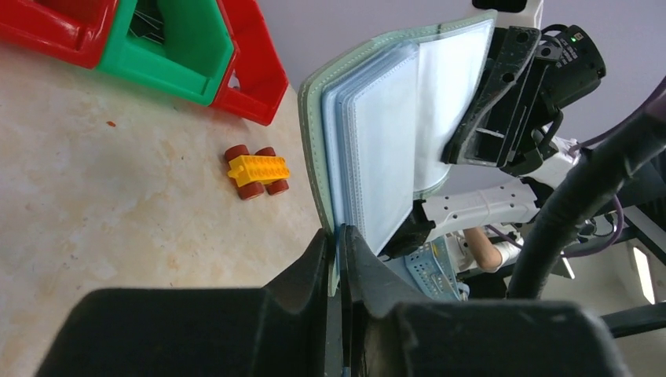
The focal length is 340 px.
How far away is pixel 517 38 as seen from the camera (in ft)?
0.80

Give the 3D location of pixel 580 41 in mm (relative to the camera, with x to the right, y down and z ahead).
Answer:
(210, -128, 291)

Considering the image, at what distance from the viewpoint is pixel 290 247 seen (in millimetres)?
456

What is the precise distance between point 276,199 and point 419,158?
12.27 inches

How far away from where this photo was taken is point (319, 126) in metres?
0.12

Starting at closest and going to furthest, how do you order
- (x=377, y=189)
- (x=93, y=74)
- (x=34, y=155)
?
1. (x=377, y=189)
2. (x=34, y=155)
3. (x=93, y=74)

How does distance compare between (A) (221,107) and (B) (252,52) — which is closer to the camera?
(A) (221,107)

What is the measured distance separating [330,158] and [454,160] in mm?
113

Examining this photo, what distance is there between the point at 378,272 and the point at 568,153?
0.48 metres

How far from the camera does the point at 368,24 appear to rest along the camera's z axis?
70.0 centimetres

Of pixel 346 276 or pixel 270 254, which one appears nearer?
pixel 346 276

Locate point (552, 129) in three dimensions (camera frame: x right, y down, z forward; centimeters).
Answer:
(22.2, -6.1, 35.0)

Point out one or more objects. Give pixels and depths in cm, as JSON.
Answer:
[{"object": "card holder", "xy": [385, 141], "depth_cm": 15.4}]

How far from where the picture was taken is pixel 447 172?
0.726 feet

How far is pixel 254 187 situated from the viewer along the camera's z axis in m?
0.40

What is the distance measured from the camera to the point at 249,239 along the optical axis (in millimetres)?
382

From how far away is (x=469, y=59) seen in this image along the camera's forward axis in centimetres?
19.8

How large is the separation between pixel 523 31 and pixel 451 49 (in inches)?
3.86
